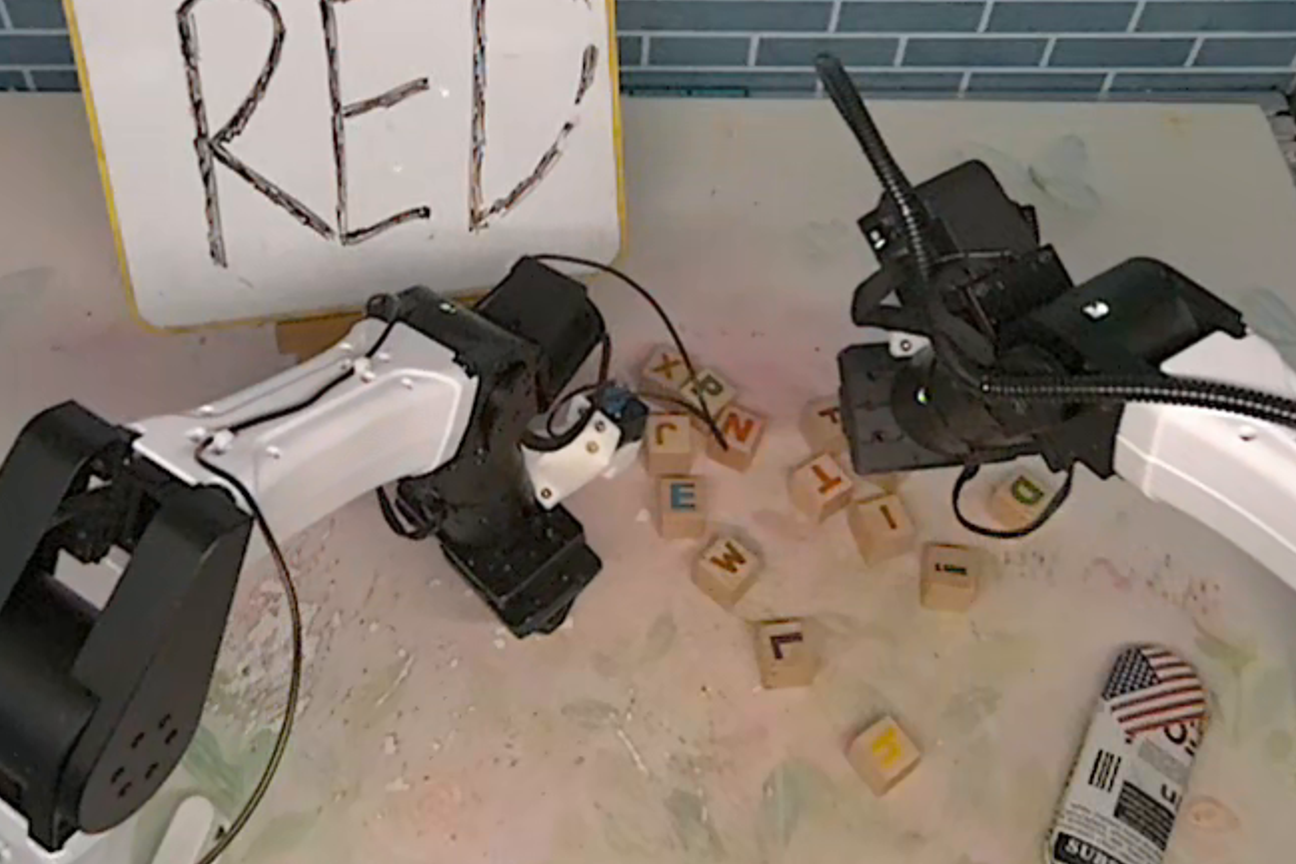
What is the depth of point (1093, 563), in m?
0.97
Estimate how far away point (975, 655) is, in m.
0.93
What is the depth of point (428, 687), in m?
0.92
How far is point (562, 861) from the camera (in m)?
0.85
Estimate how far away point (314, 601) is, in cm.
95.1
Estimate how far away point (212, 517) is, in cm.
51.3
